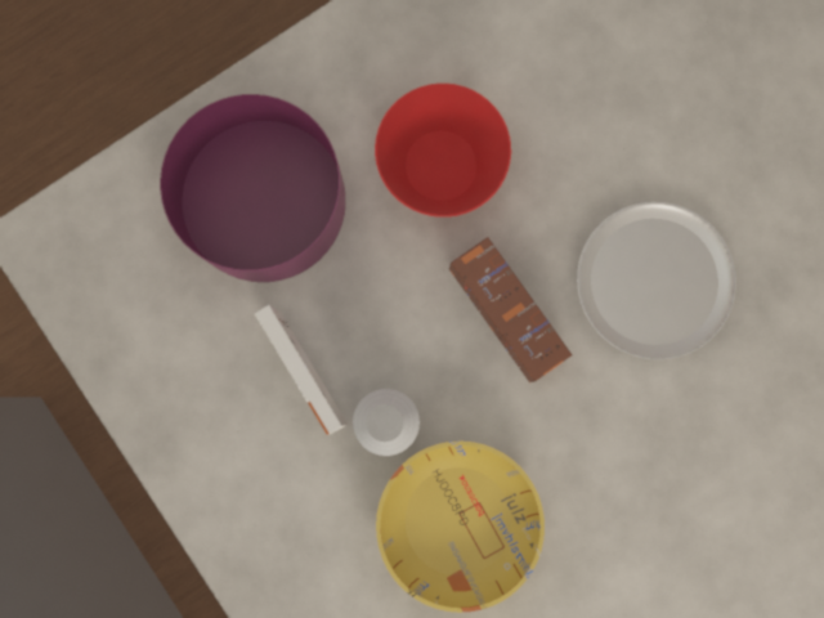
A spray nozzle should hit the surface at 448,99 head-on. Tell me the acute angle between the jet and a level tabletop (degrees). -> 22°
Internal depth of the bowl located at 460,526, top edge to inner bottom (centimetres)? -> 3.6cm
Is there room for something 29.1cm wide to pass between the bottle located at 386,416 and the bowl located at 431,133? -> No
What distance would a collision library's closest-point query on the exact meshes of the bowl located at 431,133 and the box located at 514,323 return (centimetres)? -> 2.9cm
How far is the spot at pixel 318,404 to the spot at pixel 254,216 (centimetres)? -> 20.6cm
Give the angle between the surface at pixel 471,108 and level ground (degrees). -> 68°
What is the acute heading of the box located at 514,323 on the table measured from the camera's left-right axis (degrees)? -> 55°
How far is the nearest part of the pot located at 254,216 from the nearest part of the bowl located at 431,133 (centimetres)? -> 3.3cm
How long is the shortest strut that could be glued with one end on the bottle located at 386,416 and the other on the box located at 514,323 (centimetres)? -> 10.0cm
